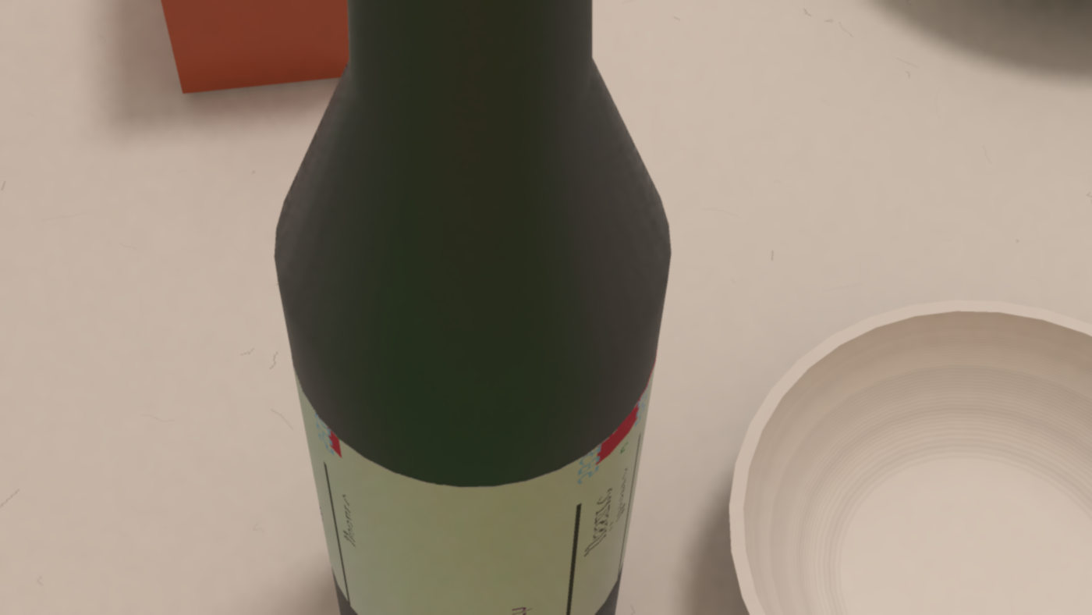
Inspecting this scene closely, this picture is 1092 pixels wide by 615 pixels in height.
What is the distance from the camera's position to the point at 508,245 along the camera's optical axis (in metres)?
0.223

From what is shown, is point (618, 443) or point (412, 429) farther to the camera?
point (618, 443)

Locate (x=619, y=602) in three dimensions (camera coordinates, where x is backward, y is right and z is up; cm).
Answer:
(-37.3, 1.6, -6.5)

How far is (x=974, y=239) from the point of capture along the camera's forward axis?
0.430 metres

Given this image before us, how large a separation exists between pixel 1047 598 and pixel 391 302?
20.3cm

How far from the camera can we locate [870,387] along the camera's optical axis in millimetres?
386

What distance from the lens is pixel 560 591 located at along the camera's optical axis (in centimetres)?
30.3

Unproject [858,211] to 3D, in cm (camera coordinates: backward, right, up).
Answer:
(-43.3, 8.0, 2.4)

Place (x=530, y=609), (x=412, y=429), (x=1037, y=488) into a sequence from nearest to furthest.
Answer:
(x=412, y=429), (x=530, y=609), (x=1037, y=488)

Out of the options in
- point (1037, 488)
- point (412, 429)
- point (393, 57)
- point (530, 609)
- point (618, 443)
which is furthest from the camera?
point (1037, 488)

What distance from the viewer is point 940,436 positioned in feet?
1.283

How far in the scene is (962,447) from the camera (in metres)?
0.391

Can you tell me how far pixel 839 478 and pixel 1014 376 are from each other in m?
0.048

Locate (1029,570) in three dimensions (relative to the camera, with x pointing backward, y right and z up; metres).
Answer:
(-0.376, 0.107, -0.058)

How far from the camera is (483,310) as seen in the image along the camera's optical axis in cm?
22.9

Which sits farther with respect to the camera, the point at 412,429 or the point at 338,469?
the point at 338,469

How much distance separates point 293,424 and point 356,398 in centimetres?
15.3

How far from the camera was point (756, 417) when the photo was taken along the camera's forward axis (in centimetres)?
36.7

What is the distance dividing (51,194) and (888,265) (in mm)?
212

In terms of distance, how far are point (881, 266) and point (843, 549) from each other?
0.268 feet

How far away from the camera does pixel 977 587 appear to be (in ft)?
1.225

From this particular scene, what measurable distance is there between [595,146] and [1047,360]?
19.7 cm

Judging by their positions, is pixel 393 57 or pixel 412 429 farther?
pixel 412 429
